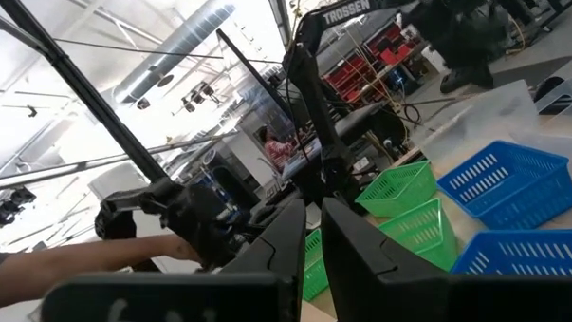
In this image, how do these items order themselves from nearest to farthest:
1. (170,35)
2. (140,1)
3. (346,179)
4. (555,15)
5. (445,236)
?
(445,236) → (346,179) → (140,1) → (170,35) → (555,15)

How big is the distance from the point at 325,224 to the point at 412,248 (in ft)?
1.53

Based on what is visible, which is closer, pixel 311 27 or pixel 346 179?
pixel 311 27

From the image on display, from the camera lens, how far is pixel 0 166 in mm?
3188

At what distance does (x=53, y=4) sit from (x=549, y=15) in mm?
5893

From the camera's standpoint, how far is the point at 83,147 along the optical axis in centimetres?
356.4

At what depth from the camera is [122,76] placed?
140.76 inches

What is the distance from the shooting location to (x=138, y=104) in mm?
3873

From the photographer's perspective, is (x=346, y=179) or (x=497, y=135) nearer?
(x=497, y=135)

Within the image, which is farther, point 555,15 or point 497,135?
point 555,15

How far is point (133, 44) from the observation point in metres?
3.30

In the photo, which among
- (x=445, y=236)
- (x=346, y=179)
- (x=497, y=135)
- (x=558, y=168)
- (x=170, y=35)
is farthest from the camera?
(x=170, y=35)

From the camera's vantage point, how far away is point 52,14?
237.1cm

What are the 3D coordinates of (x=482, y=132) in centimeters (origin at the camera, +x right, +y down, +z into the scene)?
(42.3, -6.1, 66.3)

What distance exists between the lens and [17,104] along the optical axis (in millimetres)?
2774

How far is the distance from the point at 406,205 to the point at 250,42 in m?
3.71

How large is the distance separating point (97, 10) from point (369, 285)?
3360 millimetres

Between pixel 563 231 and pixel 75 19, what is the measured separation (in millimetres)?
3300

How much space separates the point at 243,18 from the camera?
3.83 meters

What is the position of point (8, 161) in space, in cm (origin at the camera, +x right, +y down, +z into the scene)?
(-295.1, -0.1, 321.2)

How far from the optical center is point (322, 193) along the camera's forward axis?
1.26 m

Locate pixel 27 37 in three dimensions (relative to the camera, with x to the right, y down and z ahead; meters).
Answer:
(-0.599, -0.286, 0.702)

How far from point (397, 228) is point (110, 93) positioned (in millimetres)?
3772
